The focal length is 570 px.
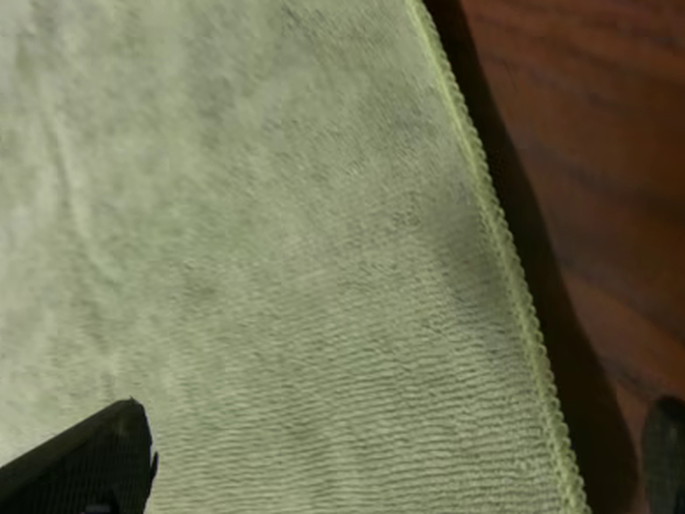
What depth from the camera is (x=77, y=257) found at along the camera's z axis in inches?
8.50

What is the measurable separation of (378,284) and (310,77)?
0.060 meters

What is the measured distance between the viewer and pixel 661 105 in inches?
4.37

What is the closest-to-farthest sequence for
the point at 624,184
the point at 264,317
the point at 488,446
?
the point at 624,184 → the point at 488,446 → the point at 264,317

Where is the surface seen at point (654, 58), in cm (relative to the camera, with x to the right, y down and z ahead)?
(6.5, -4.1, 11.1)

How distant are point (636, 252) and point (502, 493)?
0.216 ft

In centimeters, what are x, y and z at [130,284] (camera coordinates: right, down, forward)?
(-7.3, 0.9, 20.2)

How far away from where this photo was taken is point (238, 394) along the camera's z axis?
0.585ft

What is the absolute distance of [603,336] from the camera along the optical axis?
0.396 feet

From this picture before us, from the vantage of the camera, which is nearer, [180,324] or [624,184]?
[624,184]

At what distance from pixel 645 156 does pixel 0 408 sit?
26.1 cm

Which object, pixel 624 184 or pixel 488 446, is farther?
pixel 488 446

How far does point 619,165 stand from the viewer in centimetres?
11.6

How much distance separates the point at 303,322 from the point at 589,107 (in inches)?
3.70

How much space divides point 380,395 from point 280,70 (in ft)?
0.311

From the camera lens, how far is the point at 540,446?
0.425 feet

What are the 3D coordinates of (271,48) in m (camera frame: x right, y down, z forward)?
(-0.020, -0.060, 0.163)

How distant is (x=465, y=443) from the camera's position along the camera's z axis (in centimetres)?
13.9

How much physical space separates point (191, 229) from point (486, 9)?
11.0 centimetres

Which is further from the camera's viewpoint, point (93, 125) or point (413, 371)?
point (93, 125)

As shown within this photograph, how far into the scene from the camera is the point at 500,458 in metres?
0.135

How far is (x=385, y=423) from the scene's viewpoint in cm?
15.2

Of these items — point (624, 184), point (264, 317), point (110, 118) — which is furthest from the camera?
point (110, 118)
